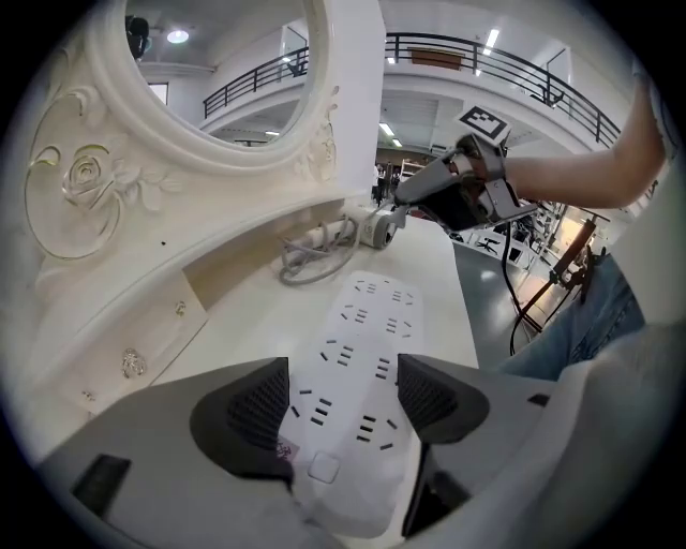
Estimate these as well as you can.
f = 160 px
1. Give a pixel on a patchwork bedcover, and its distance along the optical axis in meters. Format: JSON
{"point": null, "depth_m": null}
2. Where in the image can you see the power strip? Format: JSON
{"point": [364, 332]}
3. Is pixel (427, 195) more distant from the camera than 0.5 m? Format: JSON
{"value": false}
